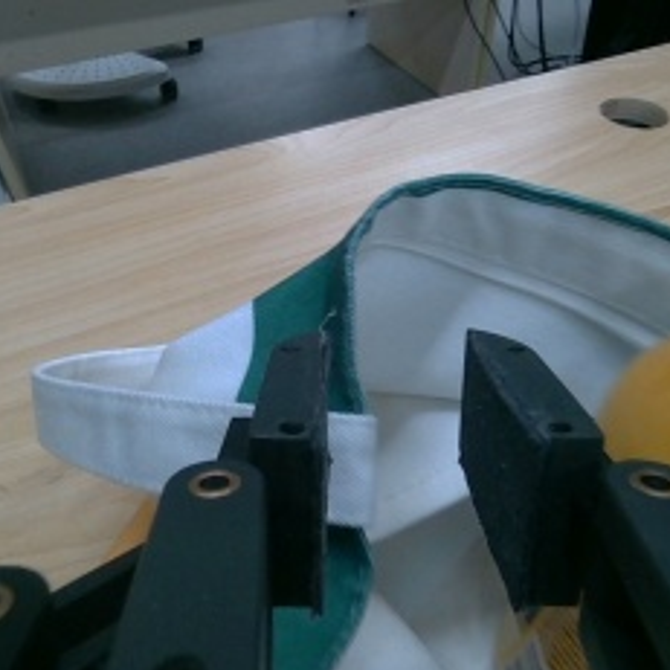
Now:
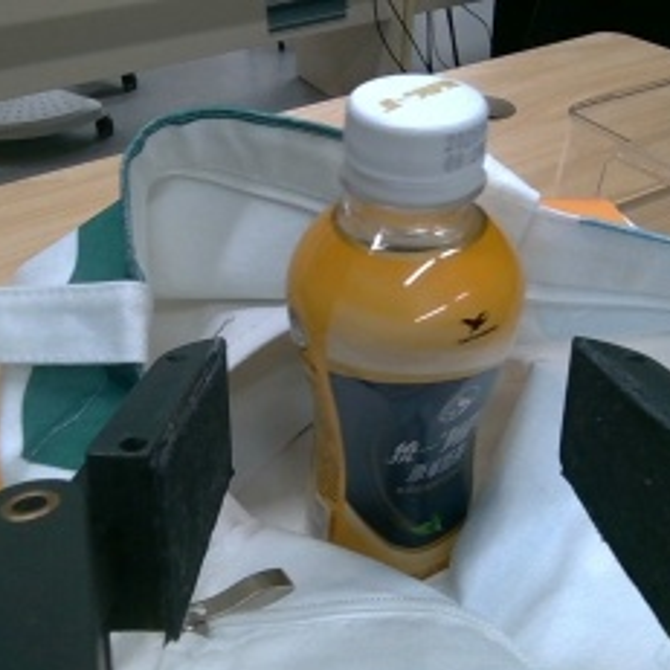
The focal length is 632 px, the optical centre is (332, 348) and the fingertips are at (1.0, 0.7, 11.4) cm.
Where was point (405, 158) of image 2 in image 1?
out of view
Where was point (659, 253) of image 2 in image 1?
out of view
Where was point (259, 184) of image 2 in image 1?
[499, 267]
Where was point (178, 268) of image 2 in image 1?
[370, 356]
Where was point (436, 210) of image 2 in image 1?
out of view
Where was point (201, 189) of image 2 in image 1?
[413, 264]
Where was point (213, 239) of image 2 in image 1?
[421, 325]
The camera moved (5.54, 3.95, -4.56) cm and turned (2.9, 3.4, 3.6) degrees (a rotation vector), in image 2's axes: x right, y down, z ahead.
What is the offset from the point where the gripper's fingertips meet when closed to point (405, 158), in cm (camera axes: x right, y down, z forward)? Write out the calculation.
Match in image 1: out of view, so can't triangulate
Depth ≈ 12.3 cm
Right of the camera = (x − centre x) × depth / focal length = (405 − 332) × 12.3 / 632 = 1.4 cm
Down from the camera = (y − centre y) × depth / focal length = (158 − 348) × 12.3 / 632 = -3.7 cm
Offset = (right, down, depth) − fingertips = (1.4, -3.7, 12.3) − (1.0, 0.7, 11.4) = (0.4, -4.4, 0.9) cm
If I closed now, would that point be between the fingertips? no
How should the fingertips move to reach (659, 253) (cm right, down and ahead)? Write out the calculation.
Match in image 1: out of view, so can't triangulate
Depth ≈ 18.8 cm
Right of the camera = (x − centre x) × depth / focal length = (659 − 332) × 18.8 / 632 = 9.7 cm
Down from the camera = (y − centre y) × depth / focal length = (253 − 348) × 18.8 / 632 = -2.8 cm
Offset = (right, down, depth) − fingertips = (9.7, -2.8, 18.8) − (1.0, 0.7, 11.4) = (8.7, -3.5, 7.4) cm
If I closed now, would that point be between the fingertips? no
